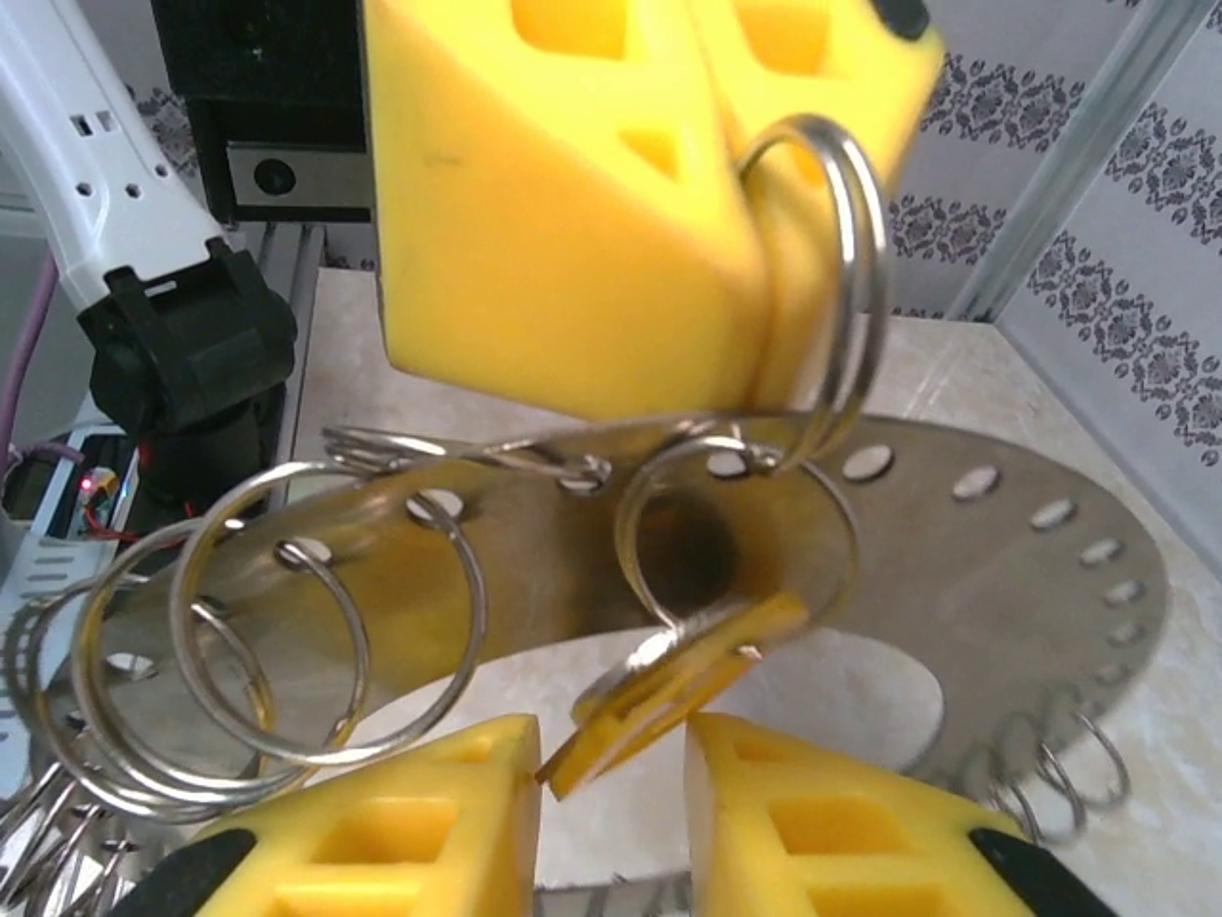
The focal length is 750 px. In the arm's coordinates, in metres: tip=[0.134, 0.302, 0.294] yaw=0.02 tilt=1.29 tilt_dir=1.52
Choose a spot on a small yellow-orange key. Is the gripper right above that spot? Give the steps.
Small yellow-orange key: pixel (669, 698)
Spot straight below the gripper: (616, 750)
Offset right in the image ≈ 0.004 m
Offset up in the image ≈ 0.002 m
Image right, in the arm's axes = (cos(yaw), sin(yaw)) = (cos(0.02), sin(0.02)) = (1.000, 0.020)
Image up, in the arm's axes = (-sin(yaw), cos(yaw)) = (-0.020, 1.000)
Move = offset right × image right + offset up × image up = 0.004 × (1.000, 0.020) + 0.002 × (-0.020, 1.000) = (0.004, 0.002) m
Target = tip + move = (0.134, 0.302) + (0.004, 0.002) = (0.138, 0.304) m
Distance to move = √(0.004² + 0.002²) = 0.004 m
Lined up (within 0.02 m)? 0.004 < 0.02, so yes
